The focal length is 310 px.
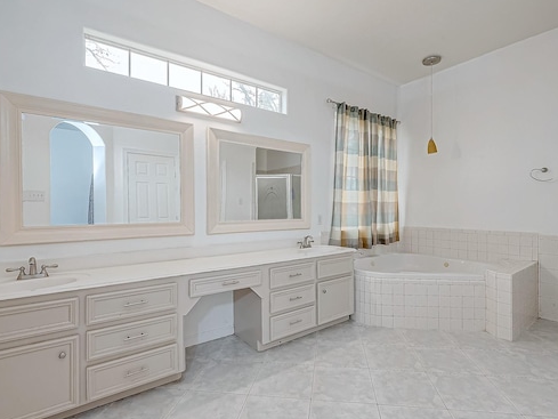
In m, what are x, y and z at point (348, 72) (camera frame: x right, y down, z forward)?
(0.83, -1.63, 3.63)

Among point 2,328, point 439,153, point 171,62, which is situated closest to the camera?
point 2,328

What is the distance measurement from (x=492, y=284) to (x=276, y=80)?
2.78 meters

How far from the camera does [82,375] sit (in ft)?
5.49

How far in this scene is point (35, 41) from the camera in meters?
1.95

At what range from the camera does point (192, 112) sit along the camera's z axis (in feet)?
8.33

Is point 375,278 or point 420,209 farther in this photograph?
point 420,209

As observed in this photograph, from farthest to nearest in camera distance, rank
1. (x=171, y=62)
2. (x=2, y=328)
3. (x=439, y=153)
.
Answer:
(x=439, y=153) → (x=171, y=62) → (x=2, y=328)

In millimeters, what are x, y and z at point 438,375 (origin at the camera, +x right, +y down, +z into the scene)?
(1091, 1128, 2069)

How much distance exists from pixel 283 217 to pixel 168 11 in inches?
78.3

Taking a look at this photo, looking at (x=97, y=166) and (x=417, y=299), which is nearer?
(x=97, y=166)

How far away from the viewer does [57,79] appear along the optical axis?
202 cm

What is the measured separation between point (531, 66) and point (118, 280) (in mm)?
4181

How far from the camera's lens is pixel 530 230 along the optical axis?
10.3 feet

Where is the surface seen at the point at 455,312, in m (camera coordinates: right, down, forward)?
(1.64, 0.95, 2.81)

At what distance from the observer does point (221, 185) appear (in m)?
2.72

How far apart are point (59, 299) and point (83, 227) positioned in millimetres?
606

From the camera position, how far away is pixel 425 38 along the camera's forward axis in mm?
3046

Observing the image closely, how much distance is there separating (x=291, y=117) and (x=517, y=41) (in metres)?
2.48

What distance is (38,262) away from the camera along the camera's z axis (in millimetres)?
1945

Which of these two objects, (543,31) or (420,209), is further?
(420,209)

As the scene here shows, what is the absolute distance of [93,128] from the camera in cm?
214

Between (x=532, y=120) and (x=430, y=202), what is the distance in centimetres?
134
